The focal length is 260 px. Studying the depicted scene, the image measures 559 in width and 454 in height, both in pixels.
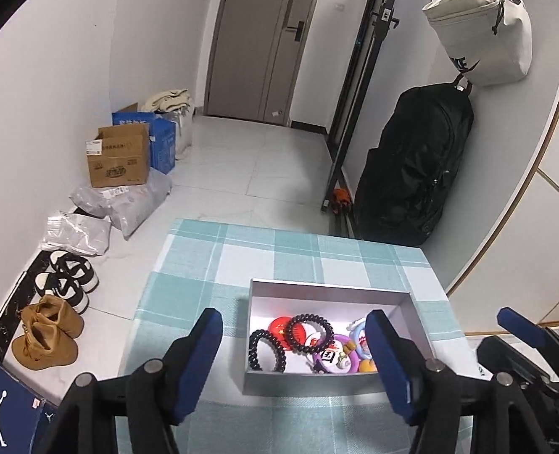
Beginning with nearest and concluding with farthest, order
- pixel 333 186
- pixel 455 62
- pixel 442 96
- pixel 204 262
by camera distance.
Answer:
pixel 204 262 → pixel 455 62 → pixel 442 96 → pixel 333 186

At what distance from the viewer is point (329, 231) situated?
3.783ft

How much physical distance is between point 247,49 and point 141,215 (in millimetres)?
1908

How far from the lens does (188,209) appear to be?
3.666 ft

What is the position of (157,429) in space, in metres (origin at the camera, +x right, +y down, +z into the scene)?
(-0.031, 0.048, 0.043)

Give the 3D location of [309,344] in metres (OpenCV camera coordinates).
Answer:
(0.032, 0.124, 0.254)

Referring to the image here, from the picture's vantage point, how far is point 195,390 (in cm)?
6.9

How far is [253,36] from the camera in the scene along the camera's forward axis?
1890 millimetres

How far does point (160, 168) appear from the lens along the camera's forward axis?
4.016ft

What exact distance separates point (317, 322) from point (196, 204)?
101.3cm

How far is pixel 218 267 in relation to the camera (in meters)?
0.328

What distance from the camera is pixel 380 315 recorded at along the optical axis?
101 mm

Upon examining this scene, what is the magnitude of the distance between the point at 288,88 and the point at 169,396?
8.304 ft

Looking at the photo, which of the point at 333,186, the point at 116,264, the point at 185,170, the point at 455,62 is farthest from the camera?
the point at 185,170

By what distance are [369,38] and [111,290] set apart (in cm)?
221.0

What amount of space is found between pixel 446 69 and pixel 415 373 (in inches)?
33.47

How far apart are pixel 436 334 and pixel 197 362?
339 mm

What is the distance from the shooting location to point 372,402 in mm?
207

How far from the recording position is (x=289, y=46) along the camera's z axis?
1940mm

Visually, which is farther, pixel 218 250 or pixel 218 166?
pixel 218 166

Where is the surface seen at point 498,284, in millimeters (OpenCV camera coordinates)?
(575, 136, 488)

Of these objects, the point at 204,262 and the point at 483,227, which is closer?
the point at 204,262

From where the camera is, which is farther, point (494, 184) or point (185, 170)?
point (185, 170)
